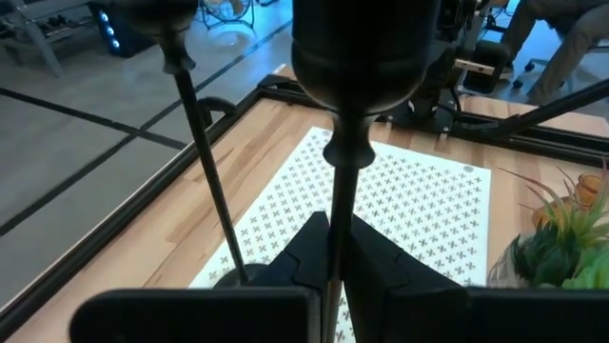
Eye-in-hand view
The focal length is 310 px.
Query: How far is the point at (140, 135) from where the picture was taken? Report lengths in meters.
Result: approx. 2.248 meters
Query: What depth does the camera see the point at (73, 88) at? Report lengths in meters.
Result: approx. 2.816 meters
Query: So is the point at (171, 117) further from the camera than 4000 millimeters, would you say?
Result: no
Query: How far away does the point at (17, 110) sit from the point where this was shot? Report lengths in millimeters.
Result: approx. 2543 millimeters
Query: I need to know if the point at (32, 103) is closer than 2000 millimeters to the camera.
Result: no
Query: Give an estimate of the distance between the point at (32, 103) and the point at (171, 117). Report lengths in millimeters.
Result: approx. 1316 millimeters
